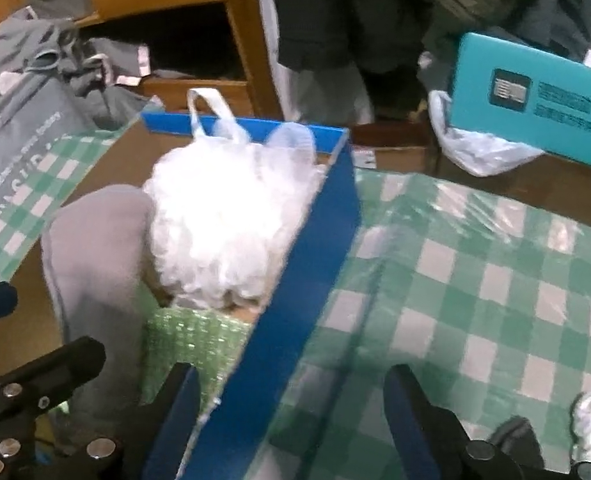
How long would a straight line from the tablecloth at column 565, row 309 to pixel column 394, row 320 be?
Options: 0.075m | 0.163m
0.163m

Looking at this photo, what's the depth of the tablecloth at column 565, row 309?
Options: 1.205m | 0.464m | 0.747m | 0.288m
0.288m

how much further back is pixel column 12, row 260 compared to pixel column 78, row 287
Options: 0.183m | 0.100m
0.183m

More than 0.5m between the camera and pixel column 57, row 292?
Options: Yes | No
No

